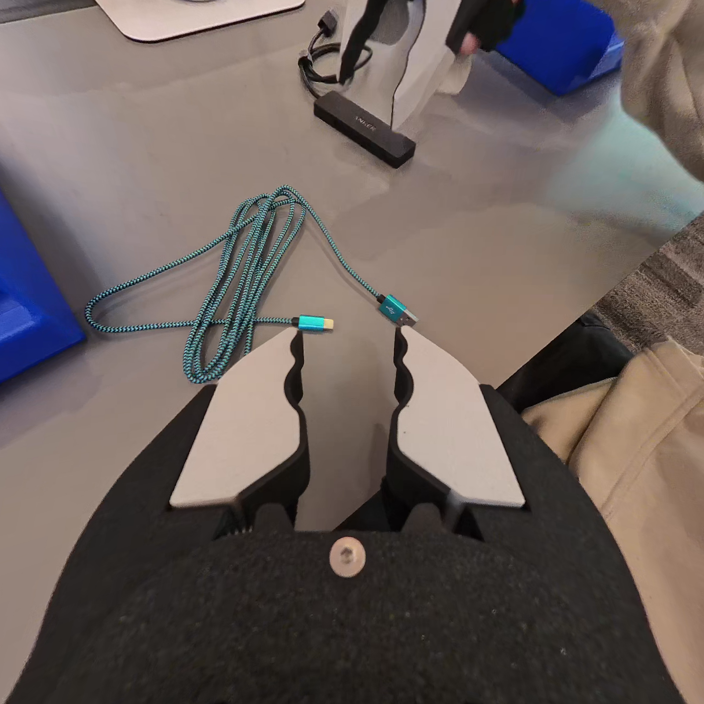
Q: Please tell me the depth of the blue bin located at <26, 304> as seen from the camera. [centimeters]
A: 14.0 cm
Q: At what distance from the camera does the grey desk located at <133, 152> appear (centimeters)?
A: 25.8 cm
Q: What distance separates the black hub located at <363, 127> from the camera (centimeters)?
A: 28.2 cm
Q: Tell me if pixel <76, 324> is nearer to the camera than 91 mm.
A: No
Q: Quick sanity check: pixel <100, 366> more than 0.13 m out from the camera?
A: Yes
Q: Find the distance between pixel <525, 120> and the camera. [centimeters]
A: 32.7 cm
